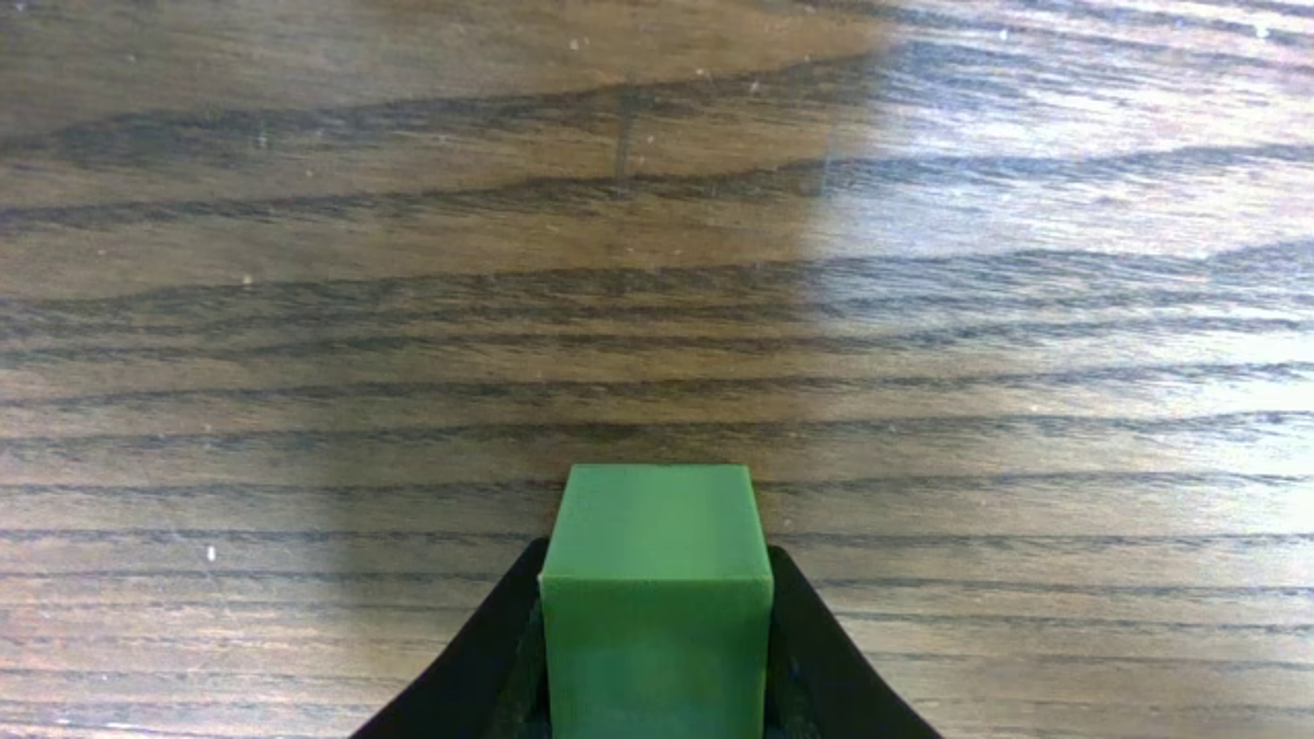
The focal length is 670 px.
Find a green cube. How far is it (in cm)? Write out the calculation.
Position in the image: (653, 567)
Opposite edges: (543, 601), (770, 601)
Size in the image = 770 - 543 = 227 px
Real size ≈ 2.5 cm
Distance = focal length · real size / size in the image = 670 · 2.5 / 227 = 7.4 cm
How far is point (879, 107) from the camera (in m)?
0.081
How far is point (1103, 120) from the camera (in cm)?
8.1
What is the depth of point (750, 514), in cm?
8.6
